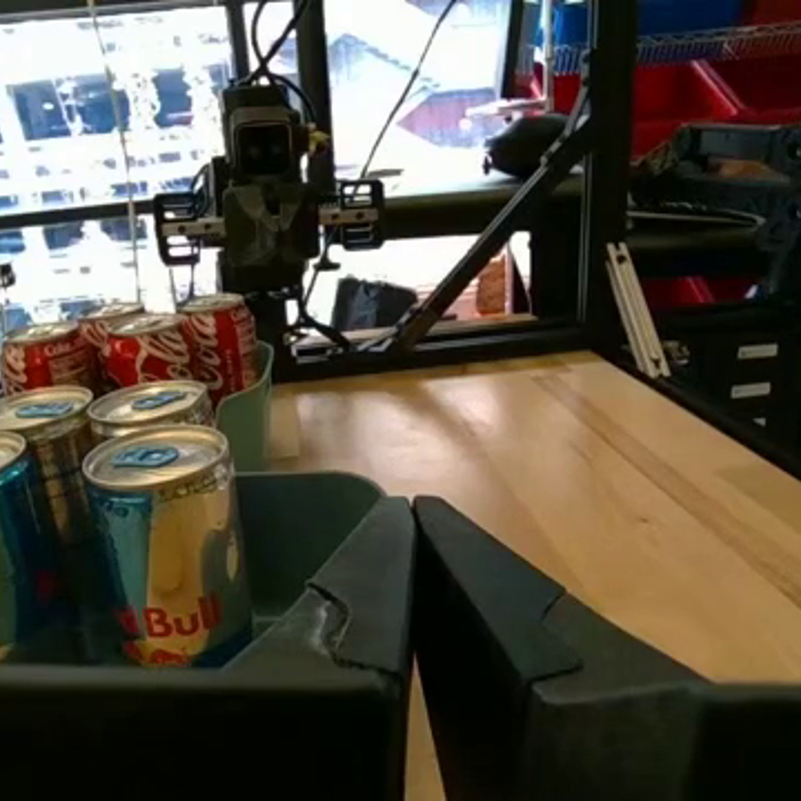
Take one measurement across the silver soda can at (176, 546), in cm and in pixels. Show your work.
True span ~ 4.8 cm
Endpoints: (103, 557), (240, 538)
Apparent span = sqrt((240 - 103)**2 + (557 - 538)**2) = 138 px
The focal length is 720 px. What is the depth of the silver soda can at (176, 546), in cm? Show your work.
Depth = focal length * true span / apparent span = 720 * 4.8 / 138 = 25.0 cm
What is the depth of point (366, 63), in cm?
252.5
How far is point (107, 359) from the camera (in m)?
0.512
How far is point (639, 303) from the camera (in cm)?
74.9
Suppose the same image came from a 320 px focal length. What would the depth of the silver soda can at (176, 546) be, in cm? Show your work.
Depth = focal length * true span / apparent span = 320 * 4.8 / 138 = 11.1 cm
